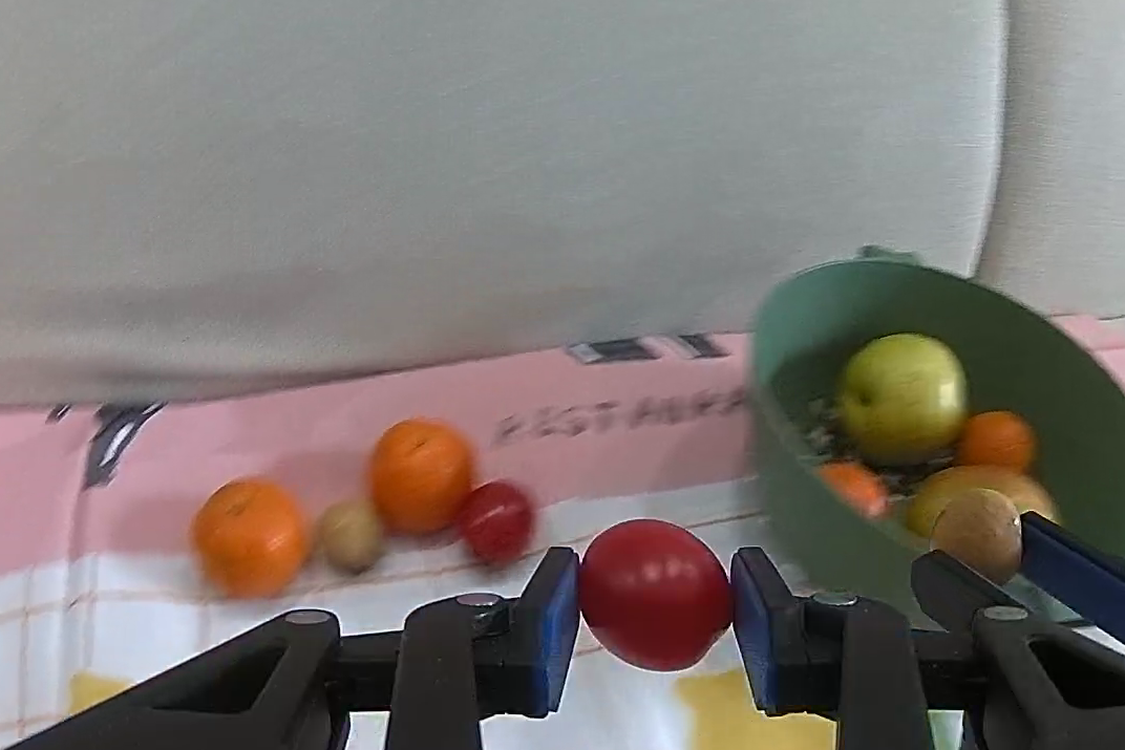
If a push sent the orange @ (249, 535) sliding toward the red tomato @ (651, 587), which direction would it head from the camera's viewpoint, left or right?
Right
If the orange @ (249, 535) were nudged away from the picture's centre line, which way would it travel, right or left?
Left
